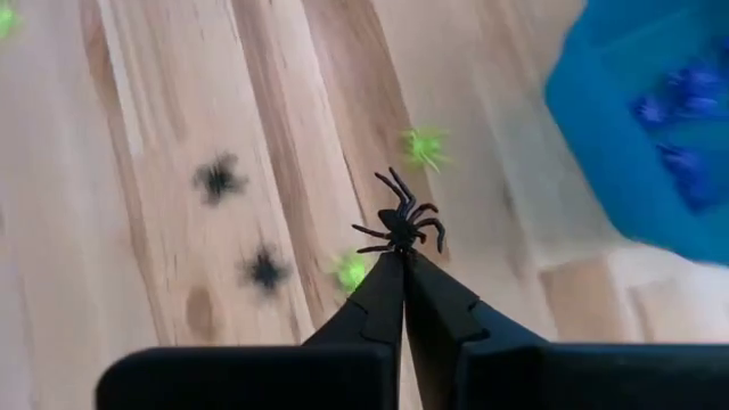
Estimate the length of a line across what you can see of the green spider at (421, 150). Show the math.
Actual size ≈ 2.1 cm
Edges: (406, 151), (442, 149)
Apparent size = √((442 − 406)² + (151 − 149)²) = 36 px
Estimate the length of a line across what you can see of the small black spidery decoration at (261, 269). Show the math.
Actual size ≈ 2.1 cm
Edges: (252, 260), (276, 286)
Apparent size = √((276 − 252)² + (286 − 260)²) = 35 px
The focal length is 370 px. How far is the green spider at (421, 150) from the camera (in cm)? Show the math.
Distance = focal length × actual size / apparent size = 370 × 2.1 / 36 = 21.6 cm
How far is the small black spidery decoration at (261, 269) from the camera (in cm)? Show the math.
Distance = focal length × actual size / apparent size = 370 × 2.1 / 35 = 22.2 cm
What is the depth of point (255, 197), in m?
0.224
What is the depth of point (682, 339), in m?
0.196
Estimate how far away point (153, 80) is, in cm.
23.6
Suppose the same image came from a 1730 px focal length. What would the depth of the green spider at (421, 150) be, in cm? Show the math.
Distance = focal length × actual size / apparent size = 1730 × 2.1 / 36 = 100.9 cm
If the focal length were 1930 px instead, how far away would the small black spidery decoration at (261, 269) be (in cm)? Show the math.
Distance = focal length × actual size / apparent size = 1930 × 2.1 / 35 = 115.8 cm
